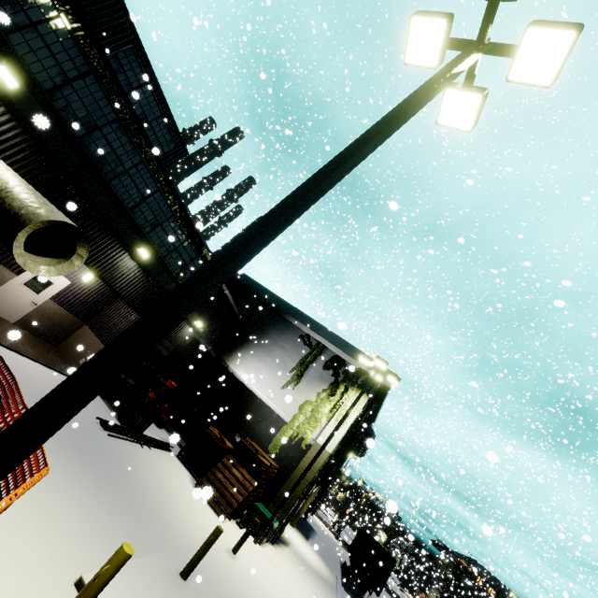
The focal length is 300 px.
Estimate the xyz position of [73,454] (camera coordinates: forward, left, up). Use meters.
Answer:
(7.75, 5.85, -4.03)

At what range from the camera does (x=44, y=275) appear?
5.22m

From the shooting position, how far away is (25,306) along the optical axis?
465 inches

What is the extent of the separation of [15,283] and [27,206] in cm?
864

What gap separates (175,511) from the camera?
9.67 m

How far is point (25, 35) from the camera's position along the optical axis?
7.25 metres

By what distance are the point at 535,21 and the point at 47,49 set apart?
10634 mm

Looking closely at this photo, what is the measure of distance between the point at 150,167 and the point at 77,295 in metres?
6.75

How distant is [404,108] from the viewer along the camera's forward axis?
3766 millimetres

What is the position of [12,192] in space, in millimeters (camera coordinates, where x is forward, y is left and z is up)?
(5391, 5163, 1929)

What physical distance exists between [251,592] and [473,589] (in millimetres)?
89367

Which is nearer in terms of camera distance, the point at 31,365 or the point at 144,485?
the point at 144,485

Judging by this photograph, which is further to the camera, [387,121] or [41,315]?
[41,315]

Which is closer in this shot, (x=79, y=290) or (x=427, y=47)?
(x=427, y=47)

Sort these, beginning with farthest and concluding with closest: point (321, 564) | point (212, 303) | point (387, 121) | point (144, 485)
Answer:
point (321, 564) → point (212, 303) → point (144, 485) → point (387, 121)

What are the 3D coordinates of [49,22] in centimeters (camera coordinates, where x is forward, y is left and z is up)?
(743, 621, 686)

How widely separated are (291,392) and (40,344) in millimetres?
12574

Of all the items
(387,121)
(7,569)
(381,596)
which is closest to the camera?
(387,121)

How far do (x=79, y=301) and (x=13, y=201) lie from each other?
970cm

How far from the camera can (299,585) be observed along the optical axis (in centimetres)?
1278

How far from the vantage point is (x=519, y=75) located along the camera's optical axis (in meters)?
4.62

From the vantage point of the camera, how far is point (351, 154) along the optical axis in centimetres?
333

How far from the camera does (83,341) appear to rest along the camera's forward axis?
13586mm
